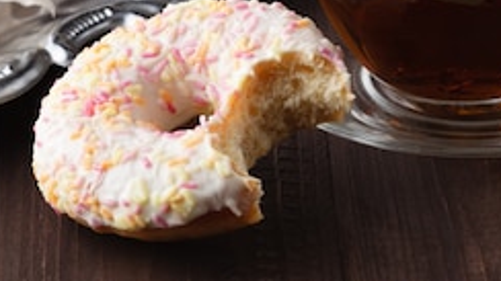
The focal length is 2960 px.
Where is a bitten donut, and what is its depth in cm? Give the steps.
Pixel: (181, 117)
Edge pixels: (42, 191), (329, 44)
Size in the image = sqrt((329 - 42)^2 + (191 - 44)^2) = 322 px
True size: about 8.9 cm
Depth = focal length * true size / size in the image = 2960 * 8.9 / 322 = 81.8 cm
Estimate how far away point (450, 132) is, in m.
0.844
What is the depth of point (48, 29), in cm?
89.6
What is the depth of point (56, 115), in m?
0.814
